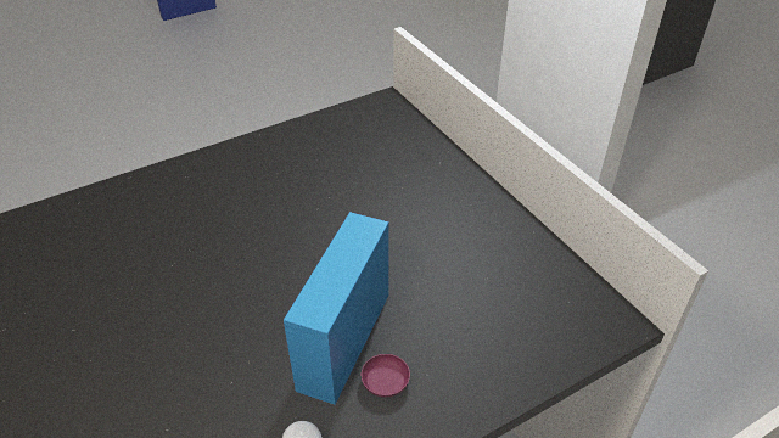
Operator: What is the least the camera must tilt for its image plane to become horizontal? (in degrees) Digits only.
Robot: 47
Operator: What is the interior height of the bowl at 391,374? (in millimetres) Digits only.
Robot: 16
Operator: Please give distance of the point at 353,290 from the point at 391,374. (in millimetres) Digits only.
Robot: 190
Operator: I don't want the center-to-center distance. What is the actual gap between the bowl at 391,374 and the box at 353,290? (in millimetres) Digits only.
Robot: 21
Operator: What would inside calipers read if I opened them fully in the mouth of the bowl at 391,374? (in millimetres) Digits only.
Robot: 79
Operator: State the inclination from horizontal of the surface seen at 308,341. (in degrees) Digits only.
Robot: 90
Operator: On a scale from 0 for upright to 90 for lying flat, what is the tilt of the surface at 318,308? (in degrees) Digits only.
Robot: 90
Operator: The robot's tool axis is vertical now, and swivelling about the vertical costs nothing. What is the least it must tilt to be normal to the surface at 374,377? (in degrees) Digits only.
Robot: 2
